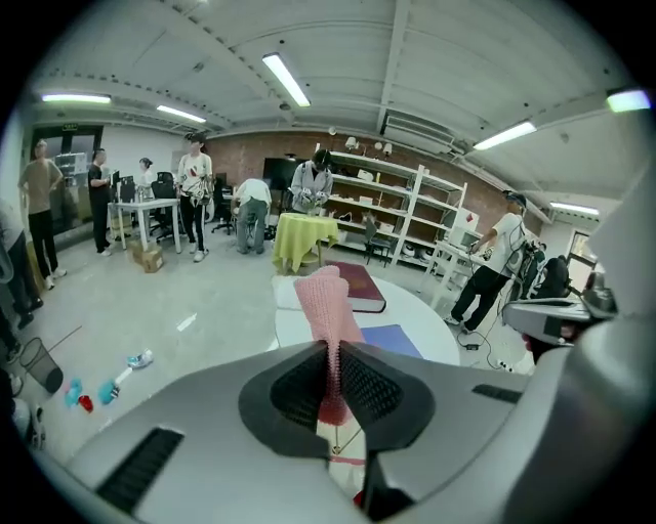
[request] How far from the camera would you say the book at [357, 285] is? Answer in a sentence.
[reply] It's 0.44 m away.
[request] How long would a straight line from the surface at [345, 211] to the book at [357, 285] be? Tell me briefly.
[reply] roughly 2.92 m
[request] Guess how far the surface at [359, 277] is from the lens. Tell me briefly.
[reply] 0.48 m from the camera.
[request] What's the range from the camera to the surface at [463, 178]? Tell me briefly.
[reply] 2.48 m, roughly.
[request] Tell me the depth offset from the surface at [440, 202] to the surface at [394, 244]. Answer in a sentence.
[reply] The surface at [394, 244] is farther by 0.68 m.
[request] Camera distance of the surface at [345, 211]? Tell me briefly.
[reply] About 3.11 m.
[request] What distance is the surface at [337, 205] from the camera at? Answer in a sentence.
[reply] The surface at [337, 205] sits about 3.11 m away.
